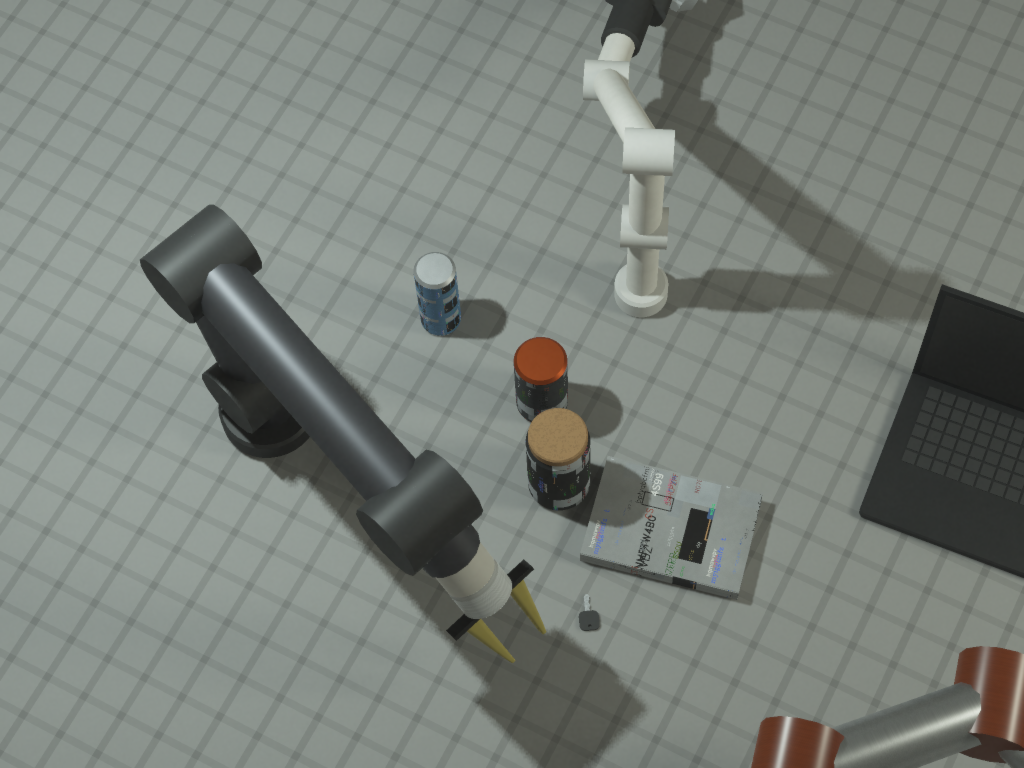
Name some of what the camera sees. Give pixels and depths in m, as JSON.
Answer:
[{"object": "can", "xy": [437, 293], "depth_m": 2.571}]

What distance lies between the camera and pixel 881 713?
2.130 metres

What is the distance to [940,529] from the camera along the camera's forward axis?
8.289ft

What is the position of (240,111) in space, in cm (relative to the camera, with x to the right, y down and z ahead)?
(-37.4, -37.5, 284.0)

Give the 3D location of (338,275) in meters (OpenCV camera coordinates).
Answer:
(-0.229, -0.143, 2.722)

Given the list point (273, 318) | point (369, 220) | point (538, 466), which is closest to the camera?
point (273, 318)

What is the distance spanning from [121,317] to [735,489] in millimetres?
832

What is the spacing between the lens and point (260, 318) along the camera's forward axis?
2301 mm

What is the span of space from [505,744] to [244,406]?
1.673ft

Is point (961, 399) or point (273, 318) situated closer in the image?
point (273, 318)

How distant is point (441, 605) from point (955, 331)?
2.326 ft

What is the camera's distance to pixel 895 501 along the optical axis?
254.4 centimetres

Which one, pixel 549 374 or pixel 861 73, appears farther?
pixel 861 73

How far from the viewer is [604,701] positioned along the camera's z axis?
2456mm

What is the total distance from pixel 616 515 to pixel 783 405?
0.268 metres

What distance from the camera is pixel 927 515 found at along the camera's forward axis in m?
2.535

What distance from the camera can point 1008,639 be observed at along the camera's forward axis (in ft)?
8.119

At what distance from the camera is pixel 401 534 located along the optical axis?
2204 mm
